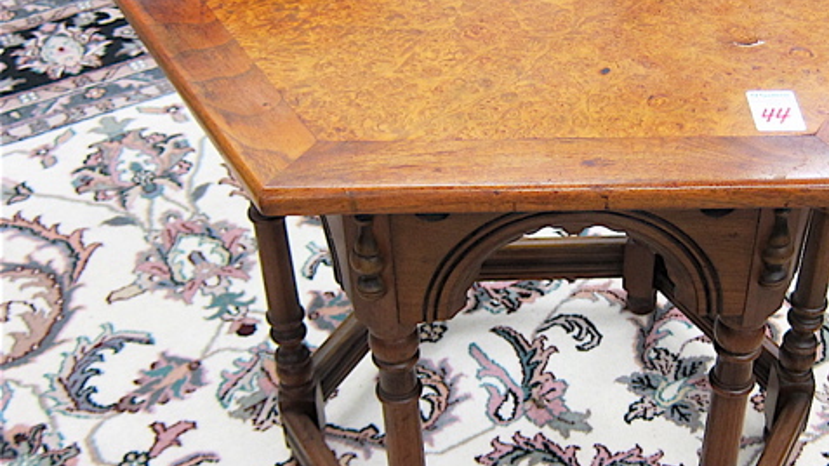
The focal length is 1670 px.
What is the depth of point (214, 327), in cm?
216.3
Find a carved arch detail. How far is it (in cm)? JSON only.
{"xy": [518, 226], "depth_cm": 152.8}
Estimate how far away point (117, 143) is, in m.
2.482
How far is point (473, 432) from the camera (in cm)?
203.1
